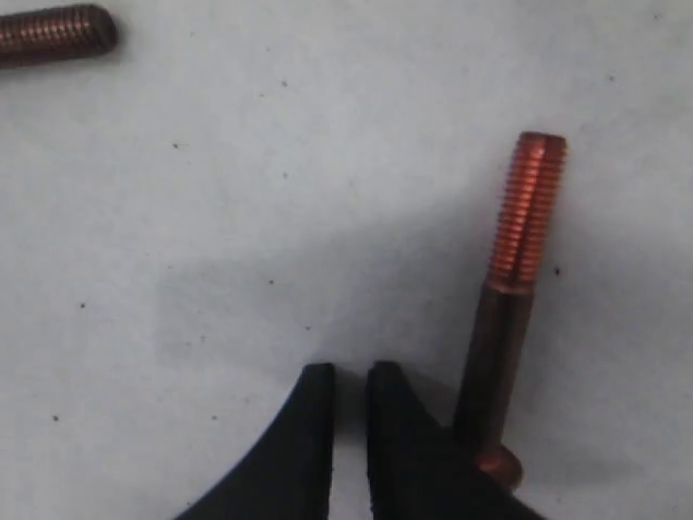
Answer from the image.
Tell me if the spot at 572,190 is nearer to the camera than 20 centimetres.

yes

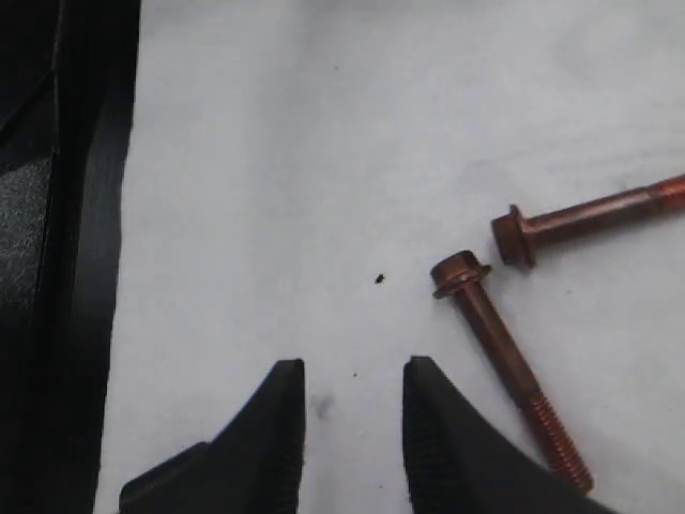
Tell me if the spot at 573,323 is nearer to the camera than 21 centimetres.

yes

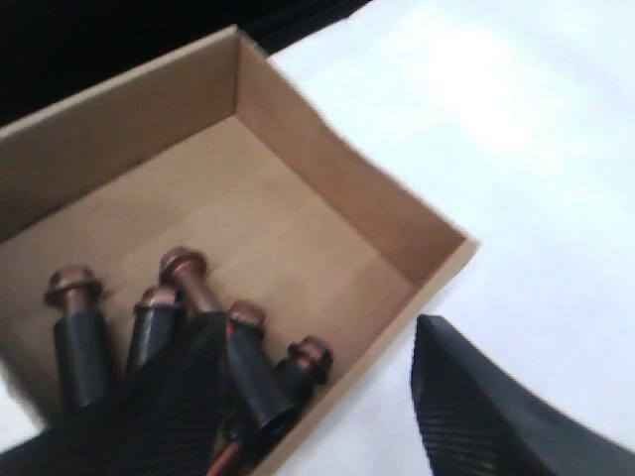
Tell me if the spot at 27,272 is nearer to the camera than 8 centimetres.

no

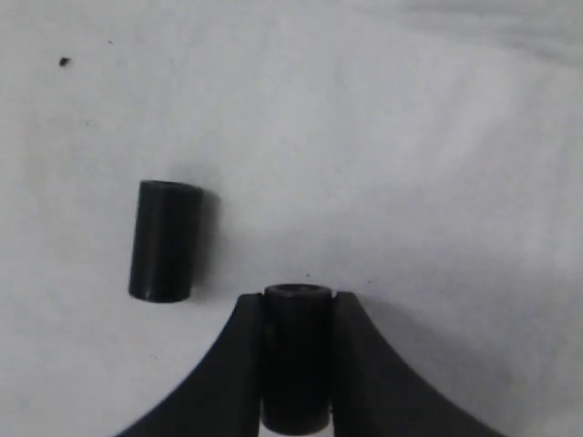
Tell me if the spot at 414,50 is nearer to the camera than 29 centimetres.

yes

